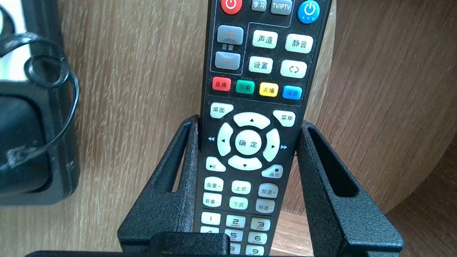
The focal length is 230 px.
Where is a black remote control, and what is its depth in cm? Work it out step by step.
Pixel: (262, 66)
Edge pixels: (200, 121), (300, 128)
Span in the image = √((300 - 200)² + (128 - 121)²) = 100 px
Actual span ≈ 4.6 cm
Depth = focal length · actual span / span in the image = 230 · 4.6 / 100 = 10.6 cm
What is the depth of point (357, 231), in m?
0.06
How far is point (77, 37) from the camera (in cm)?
13.6
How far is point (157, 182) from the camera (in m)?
0.08
